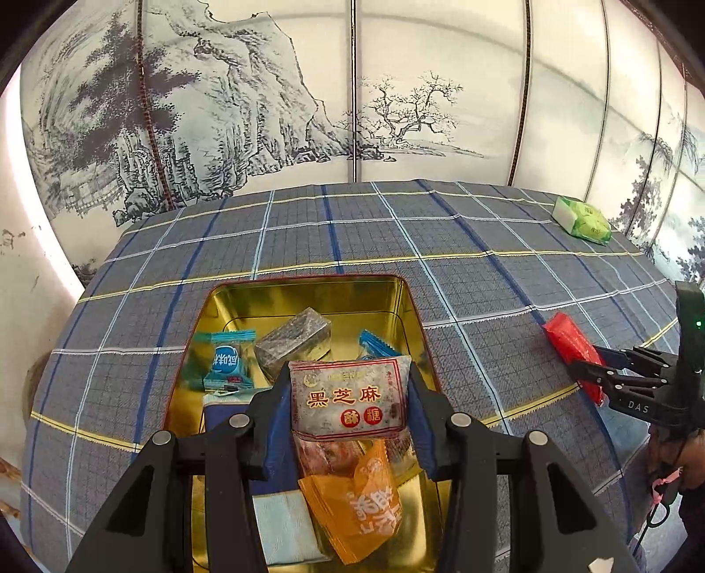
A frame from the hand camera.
which of the gold tin at (309, 291) and the black sesame candy packet at (348, 397) does the camera see from farther away
The gold tin

Need depth of pixel (447, 134) from the camera. (in millimeters)
Approximately 587mm

Now find how far the black sesame candy packet at (348, 397) is from pixel (342, 472). (in millimeters)
Approximately 86mm

Does pixel (392, 520) fall at a range of less than 40mm from the camera?
No

